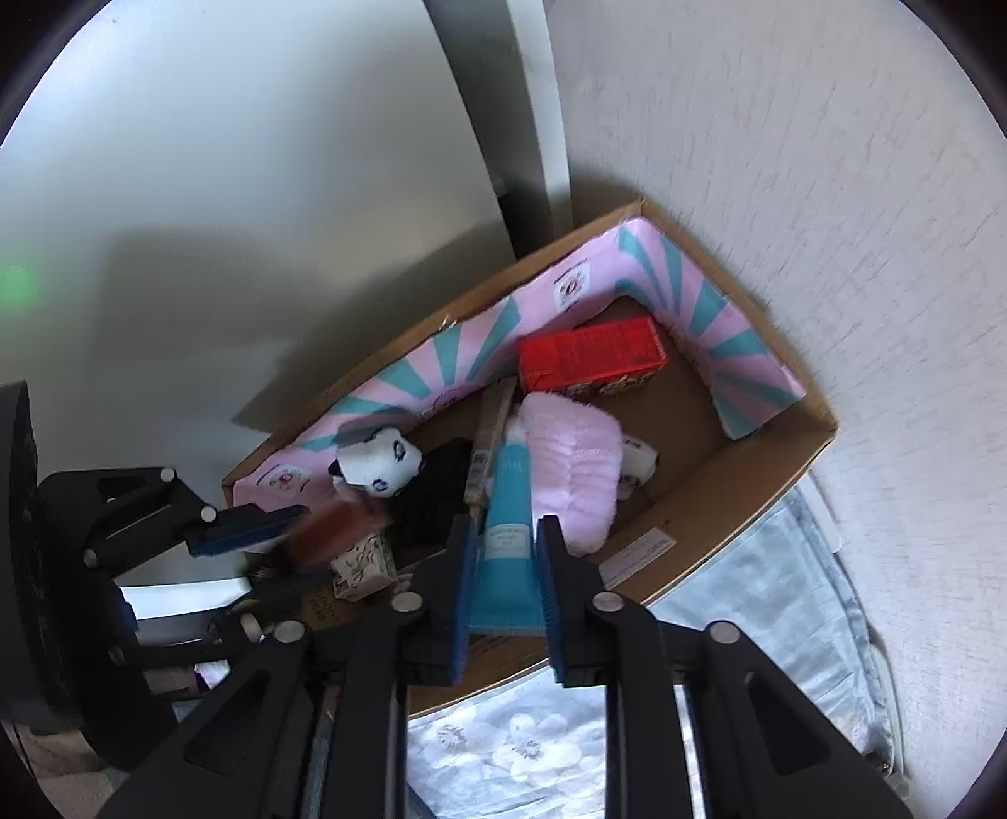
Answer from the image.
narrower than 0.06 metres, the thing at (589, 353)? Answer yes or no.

yes

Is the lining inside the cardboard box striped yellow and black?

No, the lining is striped pink and teal.

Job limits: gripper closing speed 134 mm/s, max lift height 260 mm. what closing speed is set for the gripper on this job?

134 mm/s

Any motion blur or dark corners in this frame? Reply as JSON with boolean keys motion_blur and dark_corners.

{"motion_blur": true, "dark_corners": true}

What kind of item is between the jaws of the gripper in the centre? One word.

Tube

